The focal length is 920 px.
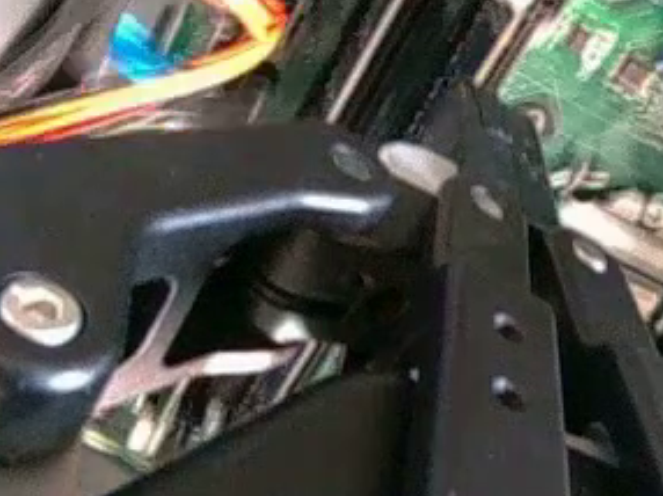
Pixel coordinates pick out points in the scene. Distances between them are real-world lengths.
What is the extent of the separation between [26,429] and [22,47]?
0.304 ft

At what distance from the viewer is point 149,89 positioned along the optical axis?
0.535 ft

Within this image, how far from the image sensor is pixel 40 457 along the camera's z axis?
0.078 meters

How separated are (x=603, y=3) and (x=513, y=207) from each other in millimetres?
90

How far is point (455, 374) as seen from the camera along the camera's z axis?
84 millimetres

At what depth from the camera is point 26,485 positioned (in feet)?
0.247

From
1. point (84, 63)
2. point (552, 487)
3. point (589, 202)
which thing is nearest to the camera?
point (552, 487)

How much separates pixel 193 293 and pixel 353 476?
35mm

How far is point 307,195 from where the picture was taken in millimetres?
109

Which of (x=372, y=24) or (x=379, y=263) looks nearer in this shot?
(x=379, y=263)

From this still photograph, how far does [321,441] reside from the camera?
0.263 ft

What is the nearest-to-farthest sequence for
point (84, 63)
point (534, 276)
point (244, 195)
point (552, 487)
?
point (552, 487), point (244, 195), point (534, 276), point (84, 63)

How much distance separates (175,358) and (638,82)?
0.137m

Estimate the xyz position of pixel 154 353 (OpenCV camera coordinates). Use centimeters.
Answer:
(-1.9, 1.2, 10.4)

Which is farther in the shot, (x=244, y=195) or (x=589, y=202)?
(x=589, y=202)

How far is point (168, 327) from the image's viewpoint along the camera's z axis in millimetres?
105

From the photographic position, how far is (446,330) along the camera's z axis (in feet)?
0.297

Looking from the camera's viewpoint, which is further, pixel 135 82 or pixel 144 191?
pixel 135 82

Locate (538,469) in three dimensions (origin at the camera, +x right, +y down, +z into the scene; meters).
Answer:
(0.018, 0.019, 0.078)

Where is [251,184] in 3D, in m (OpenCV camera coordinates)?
(-0.009, -0.007, 0.105)

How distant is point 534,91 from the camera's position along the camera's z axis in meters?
0.205

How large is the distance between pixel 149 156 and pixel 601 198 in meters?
0.143
